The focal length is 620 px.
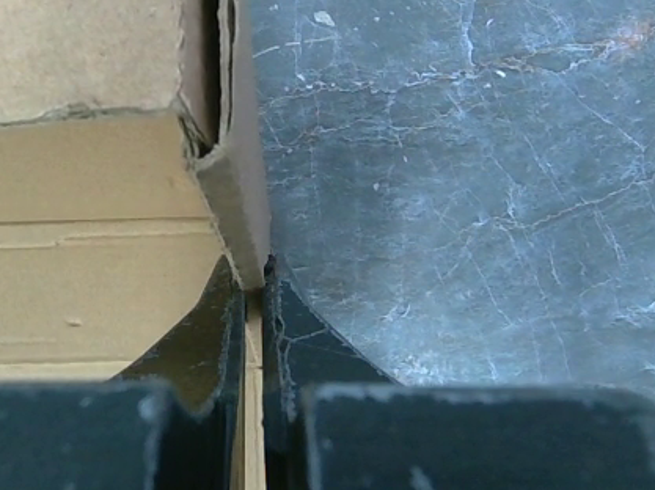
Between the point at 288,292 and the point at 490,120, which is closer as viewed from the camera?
the point at 288,292

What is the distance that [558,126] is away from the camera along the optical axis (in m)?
0.245

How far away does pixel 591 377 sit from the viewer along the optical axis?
9.44 inches

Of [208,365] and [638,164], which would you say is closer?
[208,365]

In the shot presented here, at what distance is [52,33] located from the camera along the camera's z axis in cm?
7.2

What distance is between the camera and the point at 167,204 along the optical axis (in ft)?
0.781

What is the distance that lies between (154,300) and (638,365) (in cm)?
18.2

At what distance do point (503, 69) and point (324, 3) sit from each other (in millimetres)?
78

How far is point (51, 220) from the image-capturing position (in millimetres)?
242

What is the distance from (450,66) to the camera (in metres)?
0.249

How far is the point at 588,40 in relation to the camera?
246 mm

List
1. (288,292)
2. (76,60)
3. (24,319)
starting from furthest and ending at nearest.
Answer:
1. (24,319)
2. (288,292)
3. (76,60)

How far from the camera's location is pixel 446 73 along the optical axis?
24.9 centimetres

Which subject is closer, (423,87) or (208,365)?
(208,365)

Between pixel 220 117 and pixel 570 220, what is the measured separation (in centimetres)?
19.2

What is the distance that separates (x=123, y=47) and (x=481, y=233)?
194 mm

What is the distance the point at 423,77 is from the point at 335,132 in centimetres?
4.2

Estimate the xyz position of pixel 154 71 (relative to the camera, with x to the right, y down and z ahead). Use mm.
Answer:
(-21, -21, 70)

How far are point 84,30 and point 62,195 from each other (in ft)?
0.582

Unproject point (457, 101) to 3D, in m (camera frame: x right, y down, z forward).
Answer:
(0.052, -0.058, 0.248)

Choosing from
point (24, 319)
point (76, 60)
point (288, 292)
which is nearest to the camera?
point (76, 60)

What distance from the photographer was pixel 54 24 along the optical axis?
7.2 centimetres

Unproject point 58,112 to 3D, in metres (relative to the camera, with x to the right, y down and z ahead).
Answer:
(-0.032, -0.016, 0.068)
